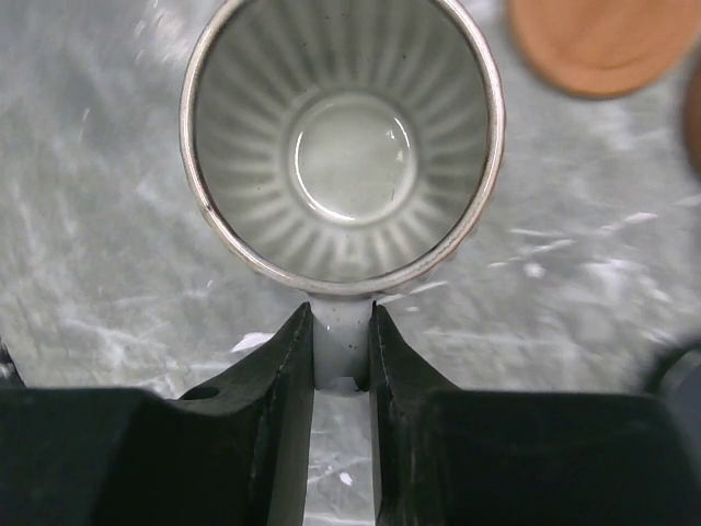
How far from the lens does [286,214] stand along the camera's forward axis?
0.497ft

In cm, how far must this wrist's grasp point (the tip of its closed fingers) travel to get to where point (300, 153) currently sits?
6.3

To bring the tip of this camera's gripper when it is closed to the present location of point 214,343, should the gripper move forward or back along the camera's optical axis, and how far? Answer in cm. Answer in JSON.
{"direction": "forward", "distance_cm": 6.0}

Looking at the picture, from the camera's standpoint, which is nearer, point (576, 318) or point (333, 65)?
point (333, 65)

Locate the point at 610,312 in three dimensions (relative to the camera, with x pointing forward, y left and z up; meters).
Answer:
(0.211, -0.124, -0.026)

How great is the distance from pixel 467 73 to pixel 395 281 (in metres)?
0.061

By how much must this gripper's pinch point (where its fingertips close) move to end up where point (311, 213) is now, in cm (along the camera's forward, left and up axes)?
(1.1, 1.2, 3.6)

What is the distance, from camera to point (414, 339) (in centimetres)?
21.1

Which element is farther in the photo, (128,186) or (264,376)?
(128,186)

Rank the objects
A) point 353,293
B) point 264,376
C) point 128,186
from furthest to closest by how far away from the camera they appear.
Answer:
point 128,186, point 353,293, point 264,376

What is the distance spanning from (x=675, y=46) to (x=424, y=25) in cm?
13.7

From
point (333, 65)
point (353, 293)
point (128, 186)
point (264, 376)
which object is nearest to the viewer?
point (264, 376)

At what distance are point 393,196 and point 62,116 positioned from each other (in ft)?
0.501

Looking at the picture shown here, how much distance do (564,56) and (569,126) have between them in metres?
0.030

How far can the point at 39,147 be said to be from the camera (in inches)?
7.57

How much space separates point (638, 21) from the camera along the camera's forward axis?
0.183 metres

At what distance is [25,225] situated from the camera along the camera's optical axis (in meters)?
0.198

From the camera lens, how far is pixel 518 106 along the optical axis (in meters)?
0.194

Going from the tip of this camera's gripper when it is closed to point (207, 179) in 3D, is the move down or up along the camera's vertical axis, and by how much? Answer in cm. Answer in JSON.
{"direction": "up", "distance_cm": 4.1}

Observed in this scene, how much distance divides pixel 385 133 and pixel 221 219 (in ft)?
0.246

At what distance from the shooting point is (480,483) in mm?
29

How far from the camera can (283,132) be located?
0.509ft

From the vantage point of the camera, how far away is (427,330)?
21.0cm

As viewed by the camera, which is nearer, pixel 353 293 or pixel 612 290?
pixel 353 293

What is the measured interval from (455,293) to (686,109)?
0.132 m

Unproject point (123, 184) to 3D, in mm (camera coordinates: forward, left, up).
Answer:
(196, 108, 35)

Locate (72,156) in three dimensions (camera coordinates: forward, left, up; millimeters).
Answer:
(193, 129, 47)
